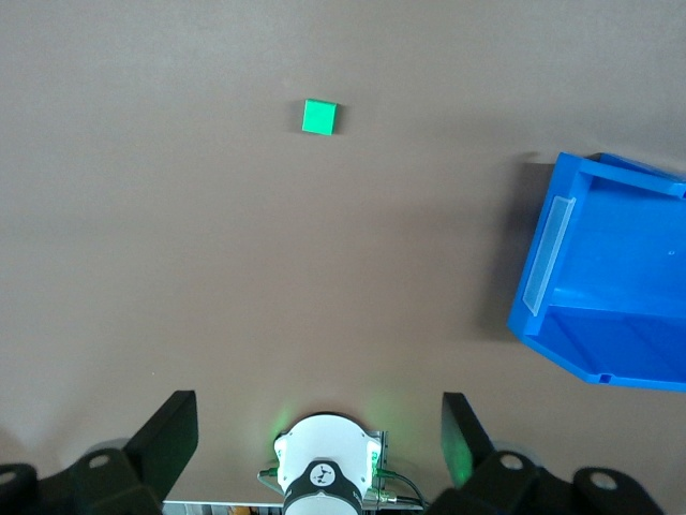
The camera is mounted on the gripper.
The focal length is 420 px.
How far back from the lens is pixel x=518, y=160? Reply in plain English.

It's about 52.2 centimetres away.

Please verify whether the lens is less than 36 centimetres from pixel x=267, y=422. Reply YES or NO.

NO

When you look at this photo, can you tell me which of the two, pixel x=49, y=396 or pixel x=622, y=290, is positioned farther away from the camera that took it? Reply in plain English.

Pixel x=49, y=396, it's more distant.

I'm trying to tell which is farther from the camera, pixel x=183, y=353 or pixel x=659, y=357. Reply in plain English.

Pixel x=183, y=353 is the farther one.

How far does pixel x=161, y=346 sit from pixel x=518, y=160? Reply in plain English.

About 59.5 centimetres apart.

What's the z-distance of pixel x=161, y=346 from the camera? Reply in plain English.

About 66.5 centimetres.

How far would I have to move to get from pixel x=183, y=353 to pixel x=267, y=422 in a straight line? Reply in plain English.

Just about 19.1 centimetres.

